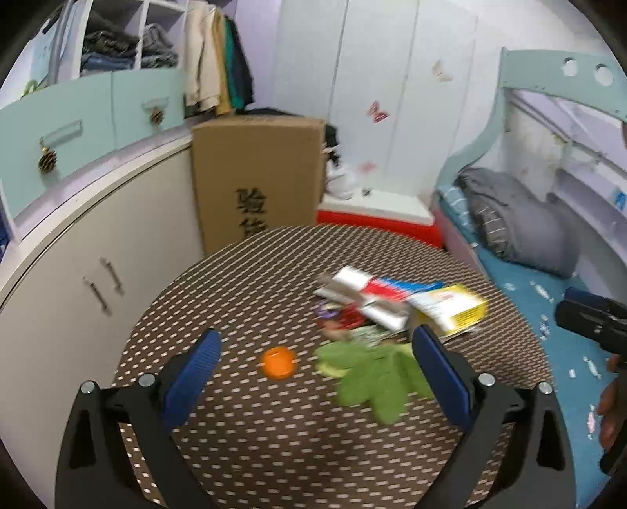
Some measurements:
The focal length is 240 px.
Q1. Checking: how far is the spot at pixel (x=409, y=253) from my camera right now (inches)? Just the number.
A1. 15.4

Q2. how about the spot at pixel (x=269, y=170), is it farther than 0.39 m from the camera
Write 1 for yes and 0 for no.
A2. 1

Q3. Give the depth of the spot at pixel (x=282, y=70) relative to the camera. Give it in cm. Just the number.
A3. 102.8

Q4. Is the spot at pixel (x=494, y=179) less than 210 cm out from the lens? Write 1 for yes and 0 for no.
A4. 1

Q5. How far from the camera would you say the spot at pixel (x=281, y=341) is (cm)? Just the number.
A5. 24.2

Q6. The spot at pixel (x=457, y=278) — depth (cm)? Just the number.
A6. 34.9

